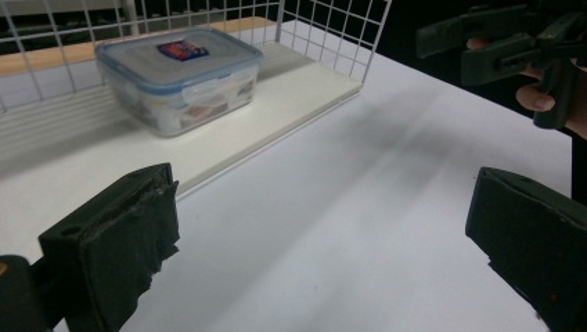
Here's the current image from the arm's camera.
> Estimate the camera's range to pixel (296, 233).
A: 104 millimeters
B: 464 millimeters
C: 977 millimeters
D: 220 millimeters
D
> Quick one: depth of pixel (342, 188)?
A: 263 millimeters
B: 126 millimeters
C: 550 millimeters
A
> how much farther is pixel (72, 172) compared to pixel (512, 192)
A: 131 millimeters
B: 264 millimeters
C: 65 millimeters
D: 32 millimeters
A
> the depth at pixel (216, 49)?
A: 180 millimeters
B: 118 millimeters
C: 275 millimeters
C
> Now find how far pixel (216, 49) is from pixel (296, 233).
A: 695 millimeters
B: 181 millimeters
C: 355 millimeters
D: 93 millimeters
B
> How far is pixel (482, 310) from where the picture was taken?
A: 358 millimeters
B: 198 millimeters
B
